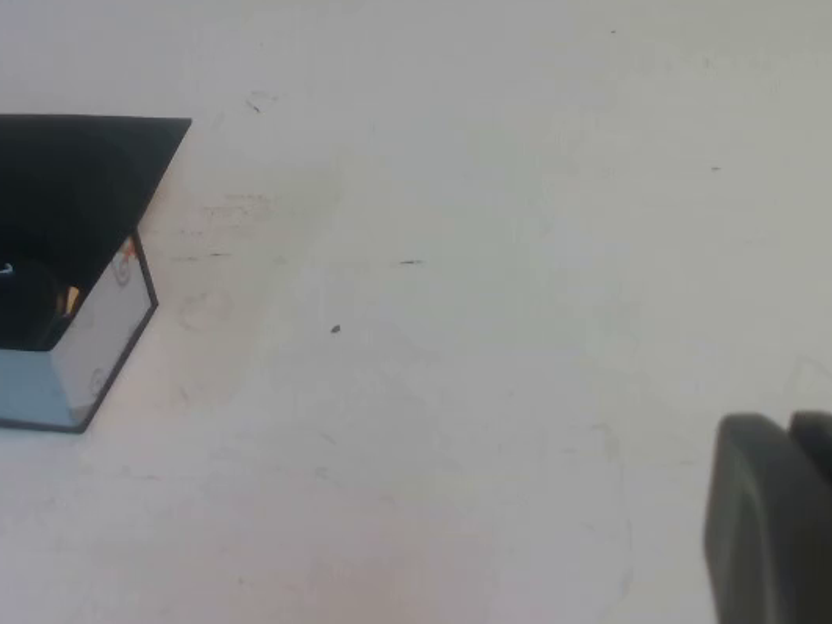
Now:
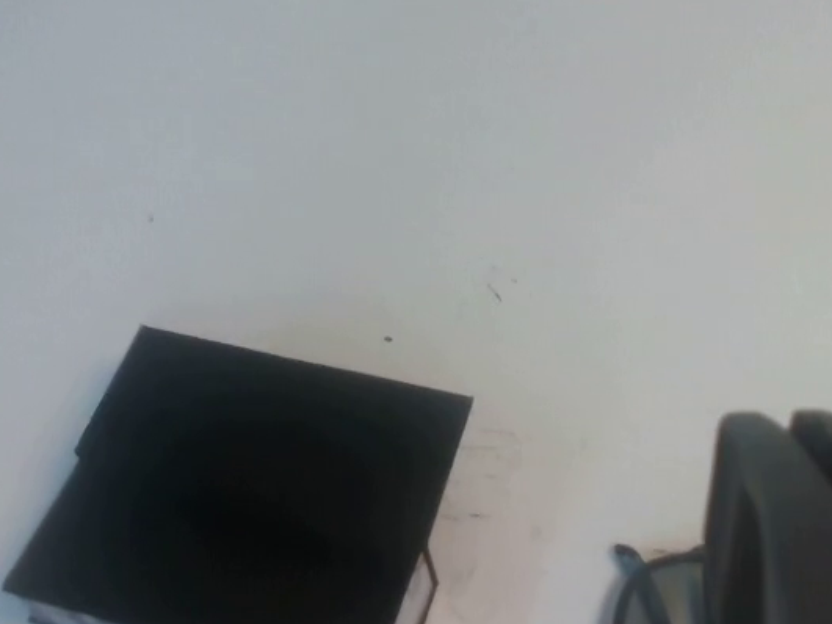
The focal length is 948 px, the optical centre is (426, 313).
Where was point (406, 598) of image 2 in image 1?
[116, 262]
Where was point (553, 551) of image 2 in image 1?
[296, 272]
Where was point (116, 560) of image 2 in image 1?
out of view
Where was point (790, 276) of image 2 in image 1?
[537, 82]
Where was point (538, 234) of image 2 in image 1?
[301, 69]
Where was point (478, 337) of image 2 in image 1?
[233, 137]
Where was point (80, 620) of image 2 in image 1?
out of view
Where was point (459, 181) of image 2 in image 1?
[226, 39]
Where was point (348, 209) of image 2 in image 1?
[108, 61]
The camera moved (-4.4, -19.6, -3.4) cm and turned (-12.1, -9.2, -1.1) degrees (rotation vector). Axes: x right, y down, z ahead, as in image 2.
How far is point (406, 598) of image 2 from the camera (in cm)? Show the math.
Same point in image 1: (116, 262)
Lens distortion: small
With the camera's turn undone = (116, 262) rotated by (12.1, 9.2, 1.1) degrees = (273, 57)
Parallax in y = 57 - 598 = -541 px
Pixels from centre = 57 - 313 = -256 px
Depth = (focal length × move down - pixels from centre × move ahead) / parallax = (948 × (-19.6) - (-256) × (-3.4)) / (-541) = (-18580.8 - 870.4) / (-541) = -19451.2 / (-541) = 36.0 cm
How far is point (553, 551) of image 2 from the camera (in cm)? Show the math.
Same point in image 1: (296, 272)
Lens distortion: small
With the camera's turn undone = (296, 272) rotated by (12.1, 9.2, 1.1) degrees = (451, 66)
Parallax in y = 66 - 551 = -485 px
Pixels from centre = 66 - 313 = -247 px
Depth = (focal length × move down - pixels from centre × move ahead) / parallax = (948 × (-19.6) - (-247) × (-3.4)) / (-485) = (-18580.8 - 839.8) / (-485) = -19420.6 / (-485) = 40.0 cm
